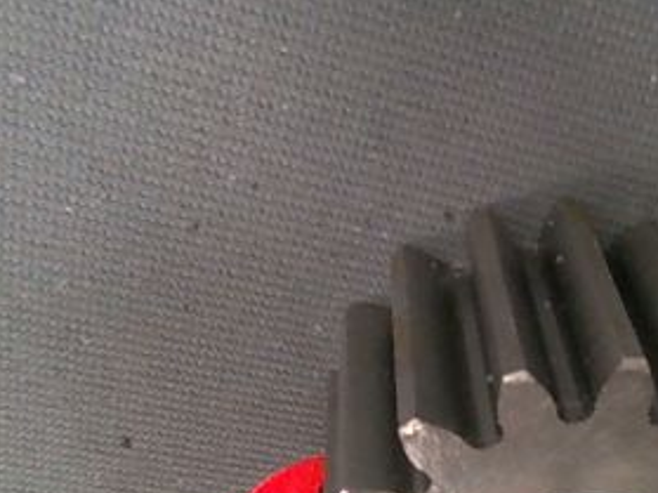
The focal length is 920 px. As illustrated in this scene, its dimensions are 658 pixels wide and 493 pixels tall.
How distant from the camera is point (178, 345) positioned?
3.63 inches

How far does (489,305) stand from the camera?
74 millimetres

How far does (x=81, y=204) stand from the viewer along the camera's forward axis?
84 millimetres

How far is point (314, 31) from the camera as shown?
75 millimetres

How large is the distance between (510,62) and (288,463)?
0.050 metres

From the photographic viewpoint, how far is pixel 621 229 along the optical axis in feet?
0.277

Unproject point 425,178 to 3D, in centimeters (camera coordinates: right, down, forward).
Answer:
(0.9, -0.6, 8.2)

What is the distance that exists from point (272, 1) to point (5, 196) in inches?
1.14

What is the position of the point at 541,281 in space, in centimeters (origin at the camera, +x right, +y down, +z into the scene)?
(1.9, 0.3, 8.1)

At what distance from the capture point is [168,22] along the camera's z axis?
0.076m

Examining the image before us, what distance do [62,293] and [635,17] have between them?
57mm

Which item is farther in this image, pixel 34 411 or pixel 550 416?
pixel 34 411

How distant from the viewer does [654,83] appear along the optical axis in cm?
7.6

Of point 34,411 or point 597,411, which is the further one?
point 34,411

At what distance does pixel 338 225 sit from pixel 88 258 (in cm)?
2.3

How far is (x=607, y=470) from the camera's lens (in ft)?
0.233

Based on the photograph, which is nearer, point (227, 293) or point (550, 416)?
point (550, 416)

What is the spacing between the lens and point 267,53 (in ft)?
0.251

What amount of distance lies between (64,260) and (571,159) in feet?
0.152

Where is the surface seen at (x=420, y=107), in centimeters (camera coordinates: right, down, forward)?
(0.8, -1.2, 7.8)
